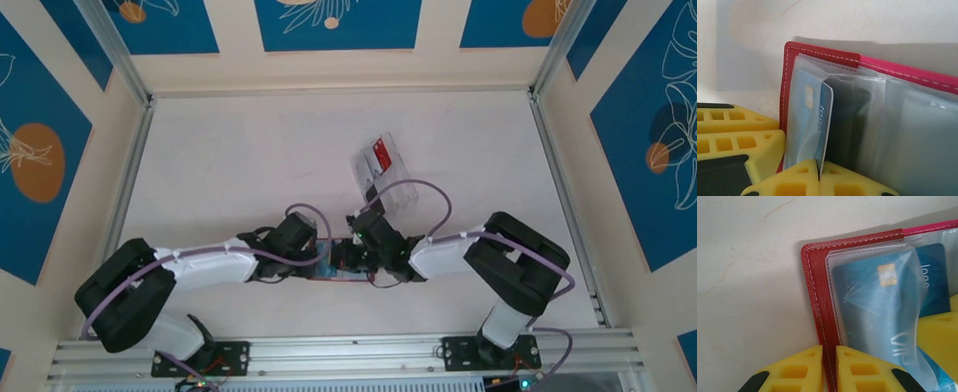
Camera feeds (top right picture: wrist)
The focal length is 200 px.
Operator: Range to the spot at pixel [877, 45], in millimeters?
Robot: 86 millimeters
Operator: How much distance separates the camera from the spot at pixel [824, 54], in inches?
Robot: 4.0 inches
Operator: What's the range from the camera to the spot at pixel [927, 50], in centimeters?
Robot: 7.3 centimeters
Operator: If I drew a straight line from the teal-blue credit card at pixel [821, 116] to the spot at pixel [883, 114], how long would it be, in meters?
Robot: 0.027 meters
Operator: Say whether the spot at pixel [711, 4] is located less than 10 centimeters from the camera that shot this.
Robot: no
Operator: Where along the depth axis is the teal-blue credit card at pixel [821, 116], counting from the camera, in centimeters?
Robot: 8.9 centimeters
